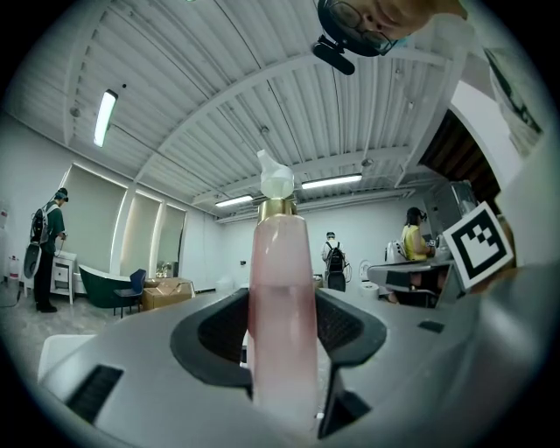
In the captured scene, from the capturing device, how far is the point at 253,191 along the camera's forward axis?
3546mm

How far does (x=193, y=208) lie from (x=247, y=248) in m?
2.263

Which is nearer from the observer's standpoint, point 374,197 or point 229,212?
point 374,197

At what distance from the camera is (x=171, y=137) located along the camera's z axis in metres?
1.407

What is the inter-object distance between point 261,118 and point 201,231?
398.3cm

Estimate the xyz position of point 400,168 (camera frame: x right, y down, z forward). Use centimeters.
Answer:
(278.1, -132.6, 238.2)

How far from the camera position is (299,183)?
321.6 cm

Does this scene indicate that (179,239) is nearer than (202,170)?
No

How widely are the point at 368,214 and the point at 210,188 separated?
4.478m

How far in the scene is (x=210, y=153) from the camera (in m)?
2.112

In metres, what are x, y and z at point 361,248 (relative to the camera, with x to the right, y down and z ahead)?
(2.149, 0.646, 3.260)

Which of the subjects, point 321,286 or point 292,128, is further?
point 321,286

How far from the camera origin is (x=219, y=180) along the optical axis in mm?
2974

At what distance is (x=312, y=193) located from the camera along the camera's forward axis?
378.2 cm

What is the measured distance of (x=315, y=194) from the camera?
3816 mm

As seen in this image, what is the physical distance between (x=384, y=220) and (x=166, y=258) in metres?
6.296

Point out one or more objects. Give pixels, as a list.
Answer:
- bottle (280,297)

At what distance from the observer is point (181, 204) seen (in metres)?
3.525
